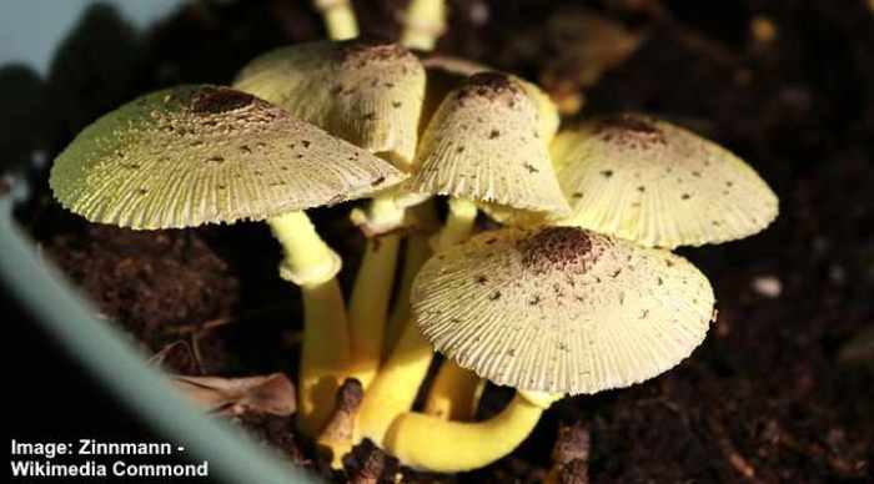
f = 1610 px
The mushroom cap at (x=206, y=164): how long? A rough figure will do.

About 43 mm.

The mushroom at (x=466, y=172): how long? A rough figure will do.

About 52 mm.

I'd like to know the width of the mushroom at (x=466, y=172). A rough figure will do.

That'd be about 22 mm.

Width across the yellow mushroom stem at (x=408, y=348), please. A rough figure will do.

Close to 5 mm.

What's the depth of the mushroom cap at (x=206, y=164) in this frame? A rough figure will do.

That's 197 mm.

